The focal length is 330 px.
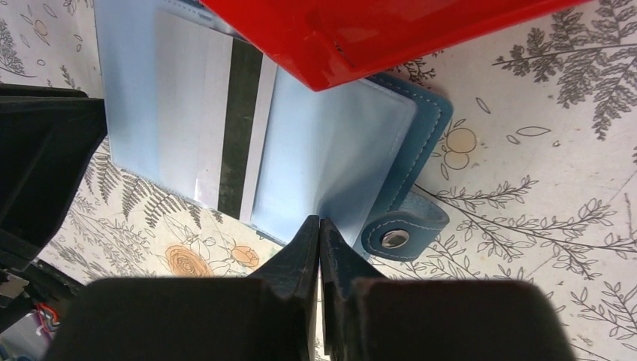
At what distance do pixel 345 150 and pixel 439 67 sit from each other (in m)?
0.045

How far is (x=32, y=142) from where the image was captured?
0.129 m

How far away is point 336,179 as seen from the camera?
13.6 cm

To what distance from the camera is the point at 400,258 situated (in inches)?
4.94

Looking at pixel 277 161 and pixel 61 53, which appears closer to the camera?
pixel 277 161

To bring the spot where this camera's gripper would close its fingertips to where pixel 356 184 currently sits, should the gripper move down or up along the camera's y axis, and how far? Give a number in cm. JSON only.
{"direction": "up", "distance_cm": 1.8}

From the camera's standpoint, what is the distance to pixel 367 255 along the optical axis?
0.495 ft

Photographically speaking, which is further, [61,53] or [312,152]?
[61,53]

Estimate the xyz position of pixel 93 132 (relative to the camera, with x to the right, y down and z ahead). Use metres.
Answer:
(-0.112, -0.025, 0.158)

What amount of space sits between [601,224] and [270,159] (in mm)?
127

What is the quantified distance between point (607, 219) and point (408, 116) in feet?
0.253

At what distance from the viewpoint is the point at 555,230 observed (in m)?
0.119

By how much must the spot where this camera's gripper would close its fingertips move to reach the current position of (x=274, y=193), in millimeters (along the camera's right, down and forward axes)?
(-21, -14, 3)

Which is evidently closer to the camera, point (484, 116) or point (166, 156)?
point (484, 116)

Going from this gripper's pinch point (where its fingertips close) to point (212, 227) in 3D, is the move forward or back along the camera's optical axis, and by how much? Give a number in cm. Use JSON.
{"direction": "forward", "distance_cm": 4.4}

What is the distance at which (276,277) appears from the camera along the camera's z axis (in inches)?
3.10

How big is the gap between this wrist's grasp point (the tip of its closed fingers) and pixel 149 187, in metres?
0.116

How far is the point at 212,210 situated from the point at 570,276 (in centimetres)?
17.2

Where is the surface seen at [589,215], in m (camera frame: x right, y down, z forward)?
(0.094, 0.011, 0.112)

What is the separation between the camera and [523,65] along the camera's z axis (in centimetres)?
9.9

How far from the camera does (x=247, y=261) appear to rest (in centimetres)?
19.6

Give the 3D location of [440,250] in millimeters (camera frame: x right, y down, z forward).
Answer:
(52, 29, 142)

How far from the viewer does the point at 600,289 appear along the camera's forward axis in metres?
0.124

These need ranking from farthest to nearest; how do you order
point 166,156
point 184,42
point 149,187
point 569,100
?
point 149,187
point 166,156
point 184,42
point 569,100

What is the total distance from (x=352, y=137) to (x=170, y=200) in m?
0.128

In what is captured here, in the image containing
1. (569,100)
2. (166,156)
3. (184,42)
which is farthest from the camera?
(166,156)
